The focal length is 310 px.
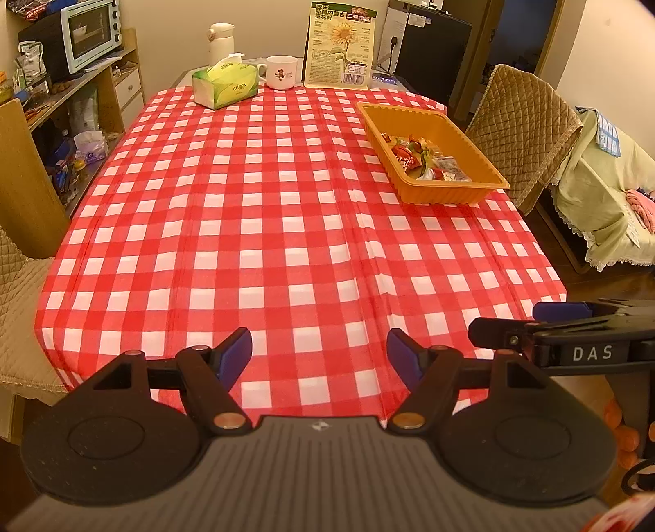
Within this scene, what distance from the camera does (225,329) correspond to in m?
0.309

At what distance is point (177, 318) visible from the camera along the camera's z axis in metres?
0.308

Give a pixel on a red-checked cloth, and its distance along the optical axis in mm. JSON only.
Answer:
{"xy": [254, 229], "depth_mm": 402}

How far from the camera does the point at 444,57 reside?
1023 millimetres

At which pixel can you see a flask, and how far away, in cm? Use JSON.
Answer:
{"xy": [219, 38], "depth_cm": 61.4}

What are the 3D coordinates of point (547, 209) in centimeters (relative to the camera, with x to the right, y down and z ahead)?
(172.8, -37.3, 181.5)

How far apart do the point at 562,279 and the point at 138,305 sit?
208.7 cm

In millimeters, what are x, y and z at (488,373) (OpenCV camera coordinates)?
(55, 37, 83)

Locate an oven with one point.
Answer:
[84,30]

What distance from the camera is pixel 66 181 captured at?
76.1cm

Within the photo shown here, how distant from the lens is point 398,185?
46.3cm

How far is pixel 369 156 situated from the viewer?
549mm

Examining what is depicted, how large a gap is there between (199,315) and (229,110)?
515mm

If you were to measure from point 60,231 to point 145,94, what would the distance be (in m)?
0.953

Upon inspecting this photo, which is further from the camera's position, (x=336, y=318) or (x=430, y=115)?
(x=430, y=115)

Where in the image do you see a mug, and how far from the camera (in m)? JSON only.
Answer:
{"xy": [280, 72], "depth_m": 0.683}

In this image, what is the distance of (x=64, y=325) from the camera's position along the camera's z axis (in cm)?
27.2

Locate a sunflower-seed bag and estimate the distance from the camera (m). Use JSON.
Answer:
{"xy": [341, 44], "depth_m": 0.704}

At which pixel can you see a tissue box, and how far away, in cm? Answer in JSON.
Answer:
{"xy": [224, 86], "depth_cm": 59.6}

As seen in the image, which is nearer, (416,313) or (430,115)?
(416,313)

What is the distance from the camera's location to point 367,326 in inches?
12.82

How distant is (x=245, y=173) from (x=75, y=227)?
11.81 inches

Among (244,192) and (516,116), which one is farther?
(516,116)
